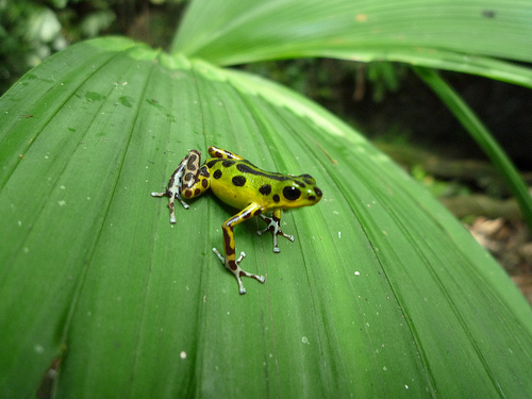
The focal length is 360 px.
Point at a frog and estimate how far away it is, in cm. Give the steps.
Location: (238, 197)
Edge pixels: (170, 178), (315, 203)
Apparent size = sqrt((315 - 170)^2 + (203 - 178)^2) = 147 px
Actual size ≈ 1.9 cm
Depth = focal length * actual size / apparent size = 360 * 1.9 / 147 = 4.7 cm
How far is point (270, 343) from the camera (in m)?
0.035
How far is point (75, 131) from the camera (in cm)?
4.1
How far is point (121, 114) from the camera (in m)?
0.045
